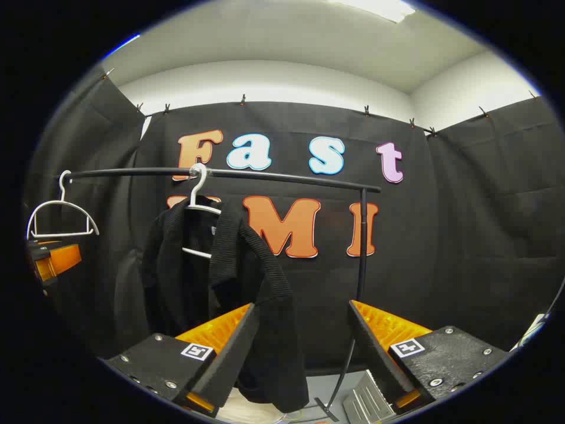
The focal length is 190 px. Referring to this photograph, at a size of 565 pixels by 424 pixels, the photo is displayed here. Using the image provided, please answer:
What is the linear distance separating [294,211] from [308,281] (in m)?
0.408

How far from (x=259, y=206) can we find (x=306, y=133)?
54.9 centimetres

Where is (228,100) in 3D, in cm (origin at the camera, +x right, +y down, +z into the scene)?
(-40.5, -89.3, 107.2)

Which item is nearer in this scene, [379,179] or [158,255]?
[158,255]

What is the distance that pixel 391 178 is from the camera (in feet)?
3.235

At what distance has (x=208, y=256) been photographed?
338mm

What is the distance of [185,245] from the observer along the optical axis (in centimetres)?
34.8

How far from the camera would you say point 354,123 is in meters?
1.045

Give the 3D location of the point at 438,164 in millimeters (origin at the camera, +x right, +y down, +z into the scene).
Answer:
(1179, -435, 1027)

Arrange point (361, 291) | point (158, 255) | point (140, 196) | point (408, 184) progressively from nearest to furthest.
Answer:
point (158, 255) < point (361, 291) < point (140, 196) < point (408, 184)

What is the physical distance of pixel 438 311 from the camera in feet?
2.575

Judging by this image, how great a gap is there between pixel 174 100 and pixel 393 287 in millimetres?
2154

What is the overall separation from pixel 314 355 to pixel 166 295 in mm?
1107

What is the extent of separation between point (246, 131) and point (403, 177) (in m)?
1.020

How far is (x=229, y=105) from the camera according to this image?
1.013m

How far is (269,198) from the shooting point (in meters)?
0.918

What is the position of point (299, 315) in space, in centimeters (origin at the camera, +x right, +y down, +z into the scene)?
(8.2, 63.9, 87.2)

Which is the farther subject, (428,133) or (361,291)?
(428,133)

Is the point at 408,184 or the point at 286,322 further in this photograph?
the point at 408,184

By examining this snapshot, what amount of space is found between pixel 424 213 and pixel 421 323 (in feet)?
3.058

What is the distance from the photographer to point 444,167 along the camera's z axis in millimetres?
979

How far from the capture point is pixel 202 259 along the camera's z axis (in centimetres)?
35.1

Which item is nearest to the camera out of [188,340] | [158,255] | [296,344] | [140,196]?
[188,340]
